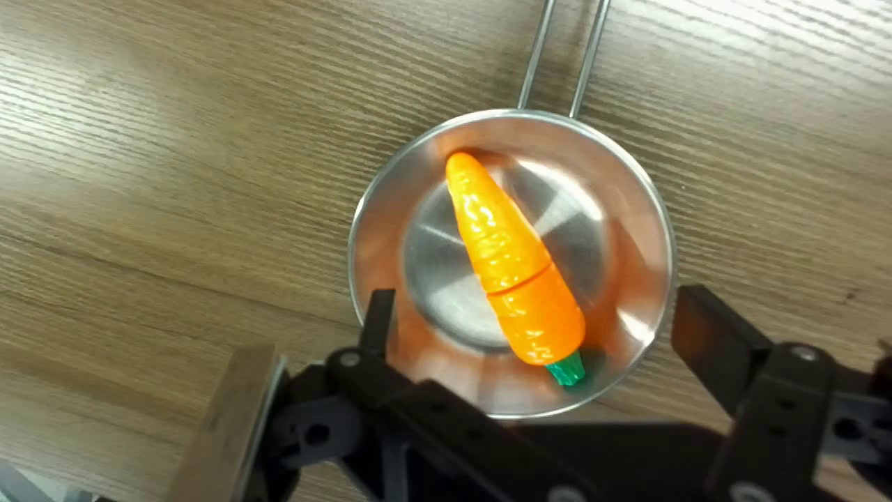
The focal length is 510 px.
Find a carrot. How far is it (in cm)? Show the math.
Position in the image: (525, 286)
Opposite edges: (453, 154), (574, 382)
Apparent span = sqrt((574 - 453)^2 + (382 - 154)^2) = 258 px
Real span ≈ 11.5 cm
Depth = focal length * real span / apparent span = 510 * 11.5 / 258 = 22.7 cm
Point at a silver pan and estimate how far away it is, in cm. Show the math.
Position in the image: (580, 187)
Opposite edges: (348, 263), (649, 179)
Apparent span = sqrt((649 - 348)^2 + (263 - 179)^2) = 313 px
Real span ≈ 13.0 cm
Depth = focal length * real span / apparent span = 510 * 13.0 / 313 = 21.2 cm
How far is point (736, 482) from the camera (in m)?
0.072
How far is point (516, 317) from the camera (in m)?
0.215
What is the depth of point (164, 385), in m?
0.284
